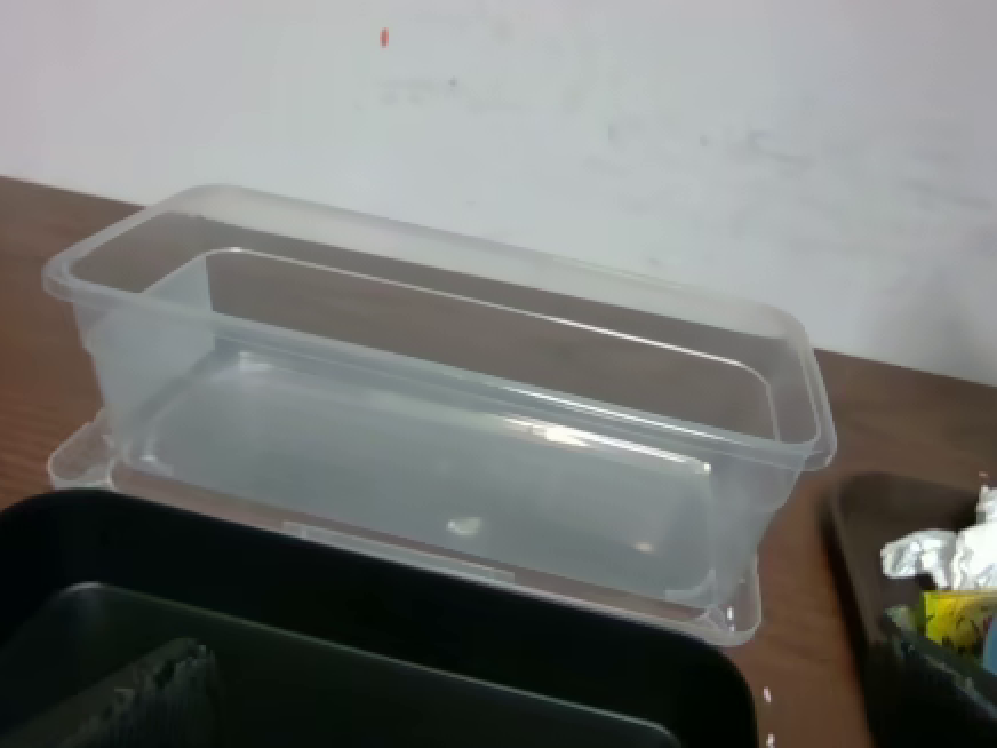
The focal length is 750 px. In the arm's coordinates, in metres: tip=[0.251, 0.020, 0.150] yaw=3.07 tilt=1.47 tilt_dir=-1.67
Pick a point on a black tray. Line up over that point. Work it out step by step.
Black tray: pixel (440, 698)
Spot straight below the gripper: below the image
Gap right in the image ≈ -0.004 m
Gap up in the image ≈ 0.116 m
Image right, in the arm's axes = (cos(yaw), sin(yaw)) = (cos(3.07), sin(3.07)) = (-0.997, 0.072)
Image up, in the arm's axes = (-sin(yaw), cos(yaw)) = (-0.072, -0.997)
Move = gap right * image right + gap up * image up = -0.004 * (-0.997, 0.072) + 0.116 * (-0.072, -0.997) = (-0.004, -0.116) m
New position = tip + move = (0.251, 0.020) + (-0.004, -0.116) = (0.247, -0.096) m
Distance to move = sqrt((-0.004)^2 + (-0.116)^2) = 0.116 m
Lined up to begin with (within 0.02 m)? 0.116 >= 0.02, so no
